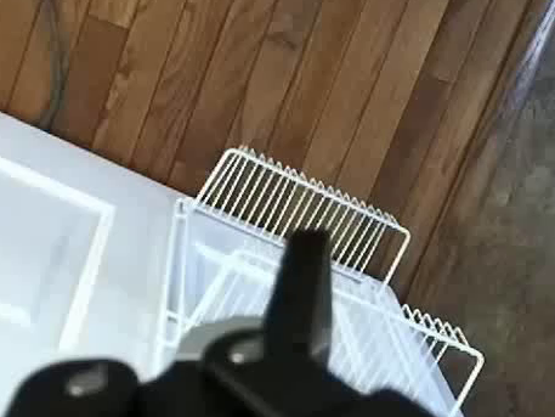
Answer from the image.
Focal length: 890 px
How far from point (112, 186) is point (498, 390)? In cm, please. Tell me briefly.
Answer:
Taking depth into account, point (498, 390) and point (112, 186) are 69.3 cm apart.
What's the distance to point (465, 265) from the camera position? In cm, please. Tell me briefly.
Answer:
Measured from the camera, point (465, 265) is 135.7 cm away.
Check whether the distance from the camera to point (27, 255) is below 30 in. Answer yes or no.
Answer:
no
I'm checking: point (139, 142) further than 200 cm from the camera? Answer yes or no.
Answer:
no
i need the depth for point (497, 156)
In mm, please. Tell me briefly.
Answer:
The camera sees point (497, 156) at a depth of 1308 mm.
